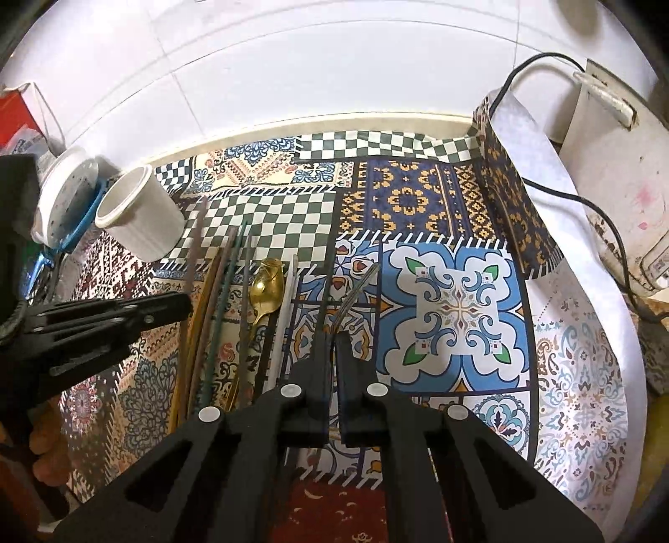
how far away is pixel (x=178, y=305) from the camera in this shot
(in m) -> 0.150 m
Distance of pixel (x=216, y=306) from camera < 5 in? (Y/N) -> N
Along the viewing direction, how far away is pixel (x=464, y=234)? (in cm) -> 22.0 cm
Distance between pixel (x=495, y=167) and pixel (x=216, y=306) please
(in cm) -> 29.6 cm
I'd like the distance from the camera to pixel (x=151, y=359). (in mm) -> 204 mm
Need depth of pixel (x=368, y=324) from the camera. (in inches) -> 7.6 in
